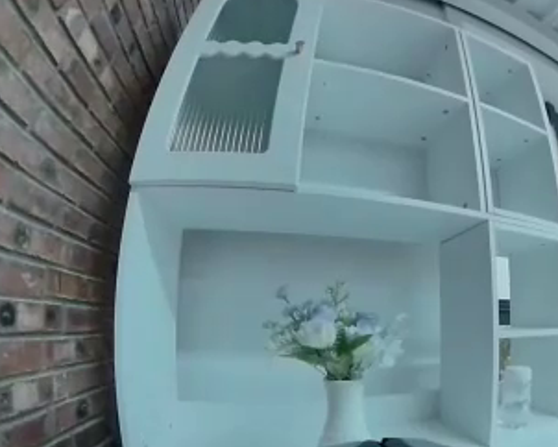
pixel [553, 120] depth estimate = 138 centimetres
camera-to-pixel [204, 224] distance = 72 centimetres
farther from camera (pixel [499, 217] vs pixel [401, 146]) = pixel [401, 146]
